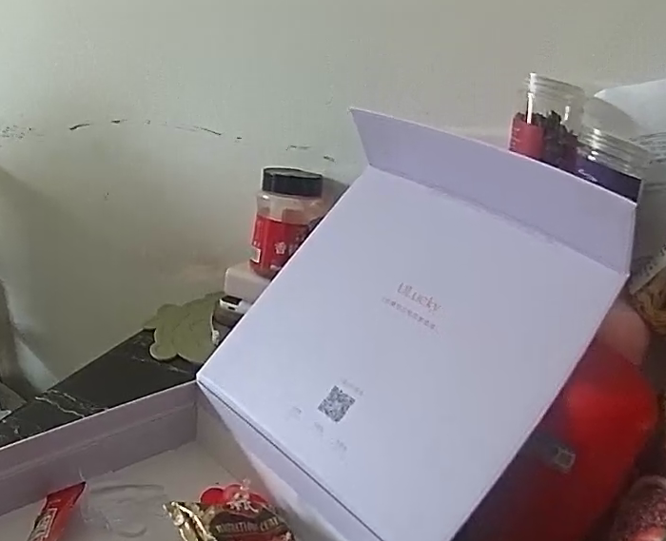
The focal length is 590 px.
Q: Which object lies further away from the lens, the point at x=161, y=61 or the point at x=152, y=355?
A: The point at x=161, y=61, by depth.
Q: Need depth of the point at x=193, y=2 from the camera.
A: It's about 59.5 cm away.
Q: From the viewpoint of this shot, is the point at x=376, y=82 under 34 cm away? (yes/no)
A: no
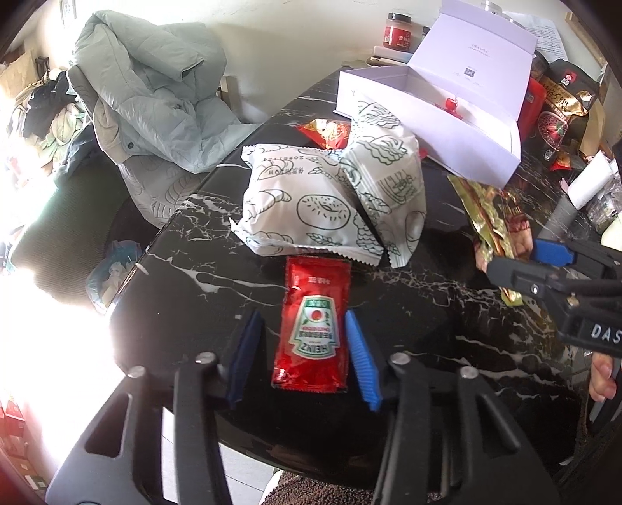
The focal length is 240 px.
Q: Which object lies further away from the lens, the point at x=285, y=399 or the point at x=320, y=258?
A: The point at x=320, y=258, by depth.
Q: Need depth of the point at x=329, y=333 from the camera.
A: It's about 11.2 cm away.
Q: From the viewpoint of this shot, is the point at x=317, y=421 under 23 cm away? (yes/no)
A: yes
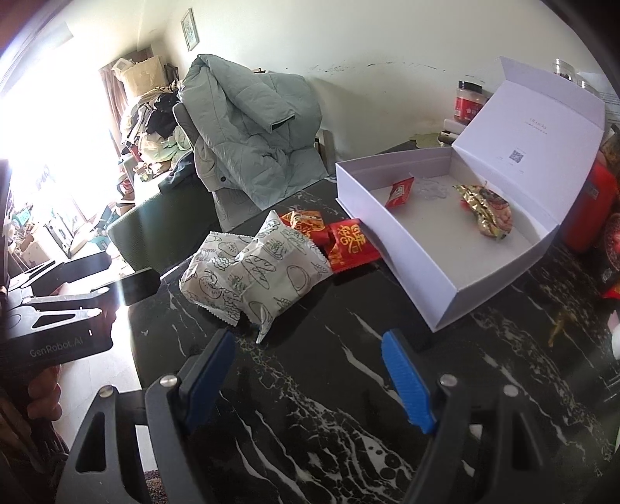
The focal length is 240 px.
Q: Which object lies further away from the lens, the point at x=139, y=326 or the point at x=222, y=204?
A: The point at x=222, y=204, by depth.
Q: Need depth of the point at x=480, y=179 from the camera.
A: It's about 27.9 cm away.
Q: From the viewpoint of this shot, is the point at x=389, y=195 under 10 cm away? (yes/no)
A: no
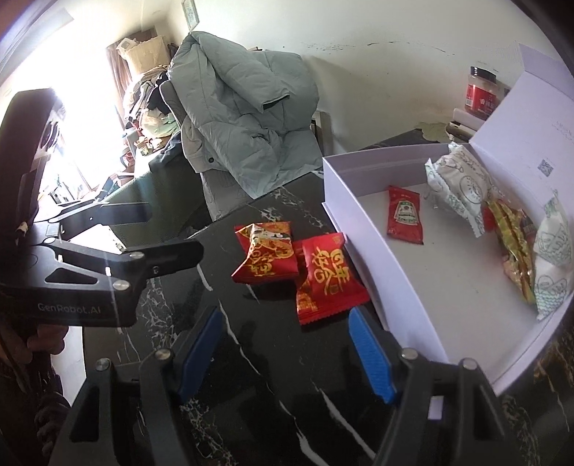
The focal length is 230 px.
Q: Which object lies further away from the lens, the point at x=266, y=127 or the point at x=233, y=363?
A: The point at x=266, y=127, by depth.
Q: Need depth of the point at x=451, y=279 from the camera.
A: It's about 15.2 cm away.
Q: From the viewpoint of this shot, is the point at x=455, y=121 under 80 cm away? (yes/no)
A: yes
